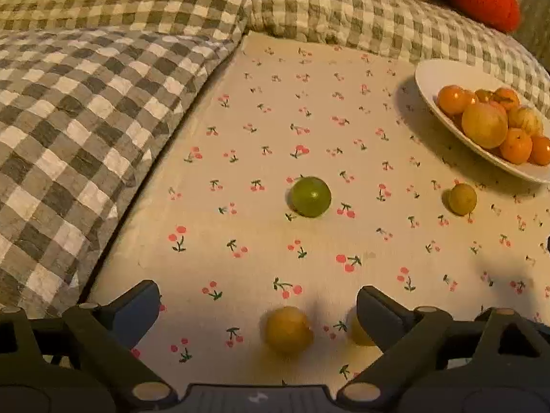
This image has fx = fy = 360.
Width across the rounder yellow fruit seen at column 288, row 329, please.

26 mm

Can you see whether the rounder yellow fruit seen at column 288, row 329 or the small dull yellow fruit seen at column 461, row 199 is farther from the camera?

The small dull yellow fruit

